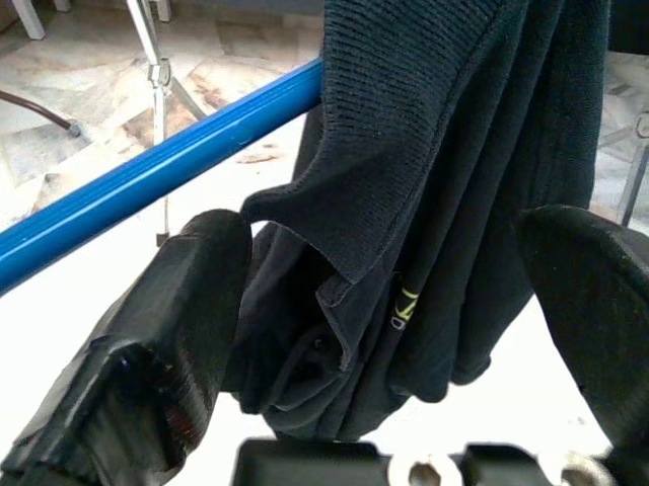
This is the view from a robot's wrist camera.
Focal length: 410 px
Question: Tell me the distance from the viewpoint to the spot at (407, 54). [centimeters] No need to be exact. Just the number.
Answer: 8

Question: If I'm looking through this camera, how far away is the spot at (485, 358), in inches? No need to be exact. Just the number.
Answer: 8

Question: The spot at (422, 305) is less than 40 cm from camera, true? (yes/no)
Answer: Yes.

